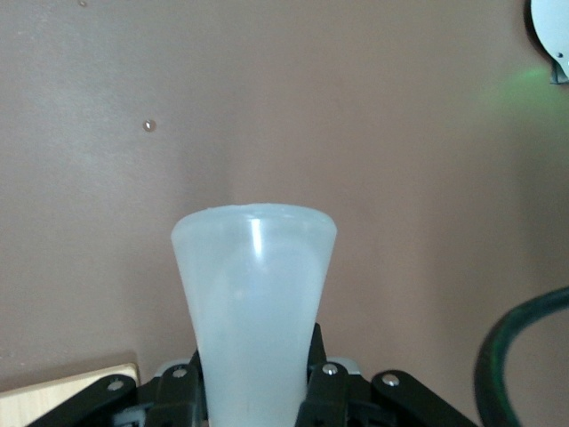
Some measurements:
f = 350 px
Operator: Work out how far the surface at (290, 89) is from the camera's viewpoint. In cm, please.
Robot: 36.3cm
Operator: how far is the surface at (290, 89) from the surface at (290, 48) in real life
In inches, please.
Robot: 1.8in
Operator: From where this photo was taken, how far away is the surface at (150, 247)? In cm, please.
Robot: 31.2cm
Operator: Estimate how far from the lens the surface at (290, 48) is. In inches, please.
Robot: 14.4in
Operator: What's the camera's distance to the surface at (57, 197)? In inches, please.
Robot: 11.3in
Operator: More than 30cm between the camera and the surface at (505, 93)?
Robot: yes
